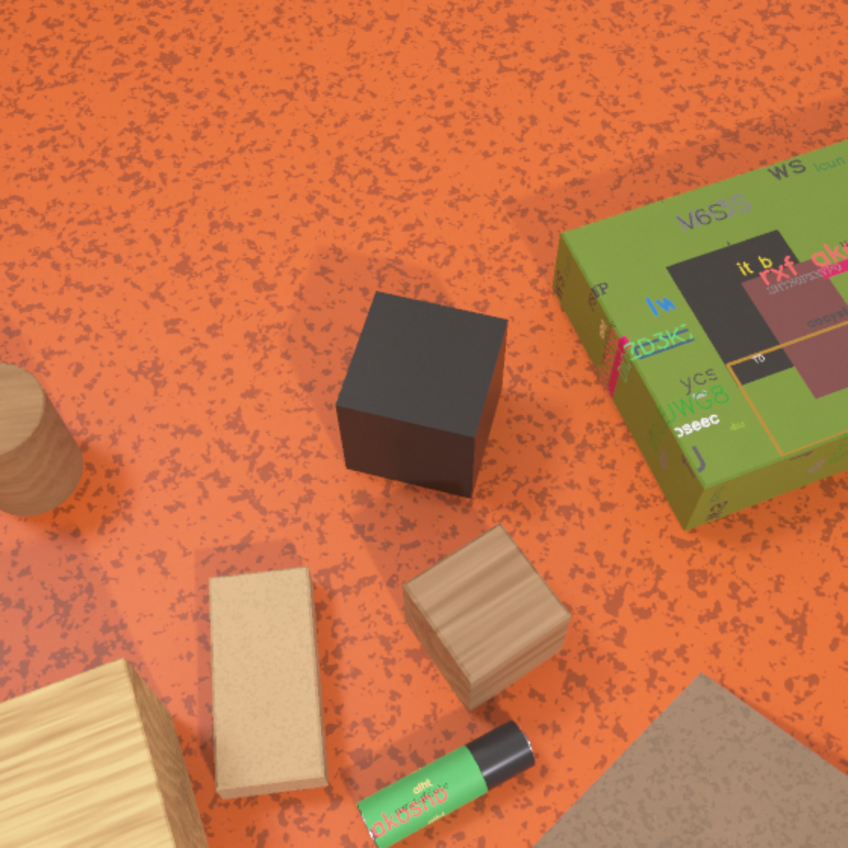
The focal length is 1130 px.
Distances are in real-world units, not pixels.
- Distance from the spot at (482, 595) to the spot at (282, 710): 0.066 m
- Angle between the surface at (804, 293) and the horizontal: 0°
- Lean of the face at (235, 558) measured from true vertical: 90°
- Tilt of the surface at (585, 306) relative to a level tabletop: 90°
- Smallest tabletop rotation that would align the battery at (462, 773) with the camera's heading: 64°
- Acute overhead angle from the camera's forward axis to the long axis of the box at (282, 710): 5°
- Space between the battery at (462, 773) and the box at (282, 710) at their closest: 0.011 m
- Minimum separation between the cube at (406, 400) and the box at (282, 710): 0.041 m
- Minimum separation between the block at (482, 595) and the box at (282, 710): 0.027 m
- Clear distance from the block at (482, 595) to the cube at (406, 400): 0.024 m
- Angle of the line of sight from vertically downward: 29°
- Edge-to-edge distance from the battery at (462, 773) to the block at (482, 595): 0.009 m
